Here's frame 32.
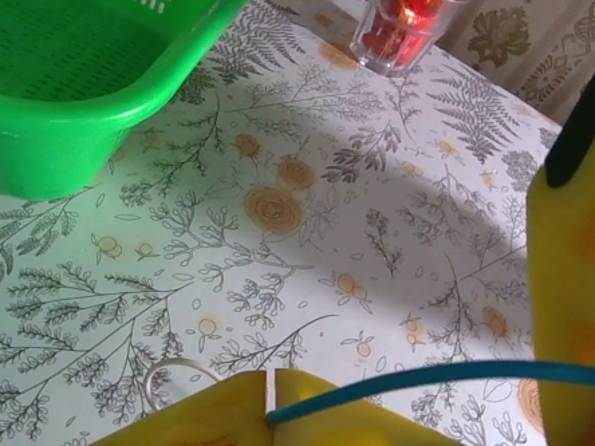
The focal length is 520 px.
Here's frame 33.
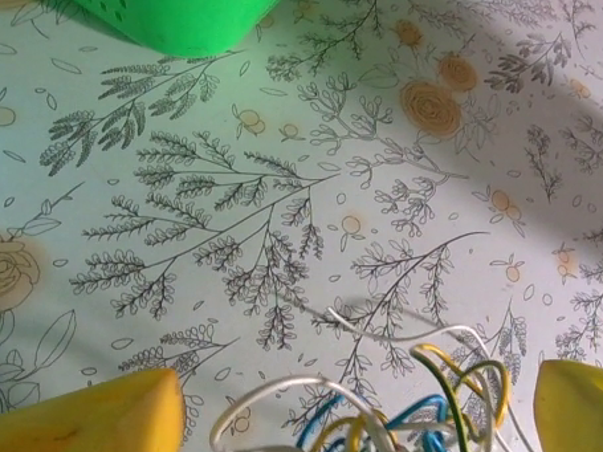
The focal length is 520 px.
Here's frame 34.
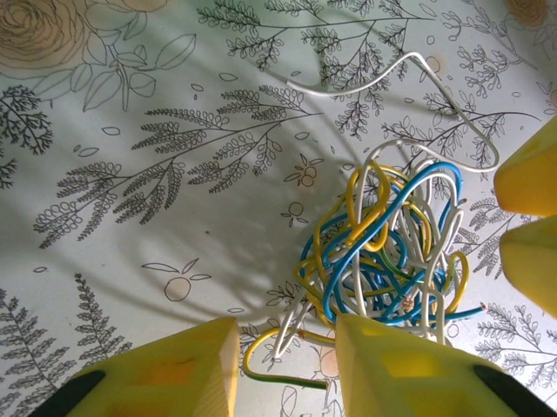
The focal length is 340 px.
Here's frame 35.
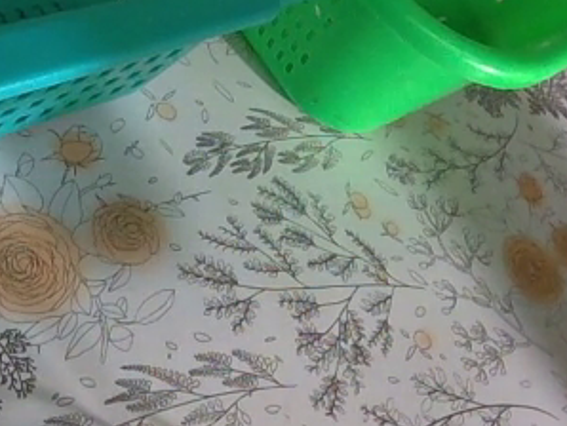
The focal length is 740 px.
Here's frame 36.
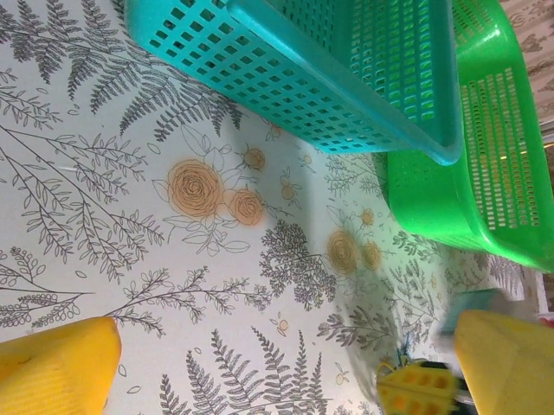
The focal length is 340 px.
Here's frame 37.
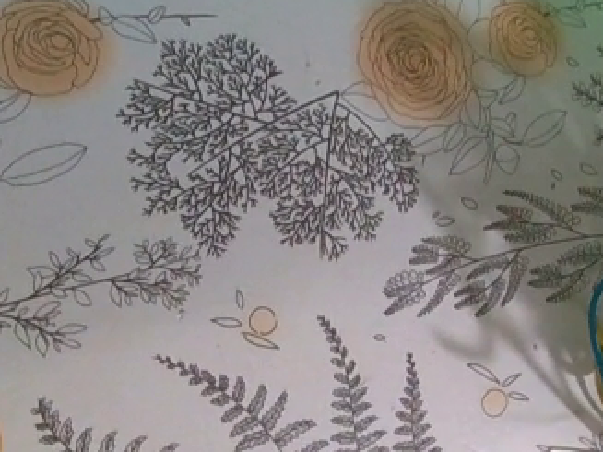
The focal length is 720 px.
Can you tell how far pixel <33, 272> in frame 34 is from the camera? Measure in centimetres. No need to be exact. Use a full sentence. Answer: Relative to the camera, pixel <33, 272> in frame 34 sits at a depth of 10 centimetres.
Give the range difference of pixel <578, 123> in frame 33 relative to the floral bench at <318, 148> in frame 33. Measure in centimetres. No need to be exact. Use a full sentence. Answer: The extra depth of pixel <578, 123> in frame 33 over the floral bench at <318, 148> in frame 33 is 8 centimetres.
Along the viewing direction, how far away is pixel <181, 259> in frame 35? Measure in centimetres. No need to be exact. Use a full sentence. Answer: The distance from the camera to pixel <181, 259> in frame 35 is 28 centimetres.
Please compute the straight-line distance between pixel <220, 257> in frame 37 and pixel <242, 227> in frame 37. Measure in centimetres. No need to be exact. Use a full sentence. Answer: The distance from pixel <220, 257> in frame 37 to pixel <242, 227> in frame 37 is 1 centimetre.
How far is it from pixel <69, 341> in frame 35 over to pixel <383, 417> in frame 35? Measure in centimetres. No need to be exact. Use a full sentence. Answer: The 3D distance between pixel <69, 341> in frame 35 and pixel <383, 417> in frame 35 comes to 13 centimetres.
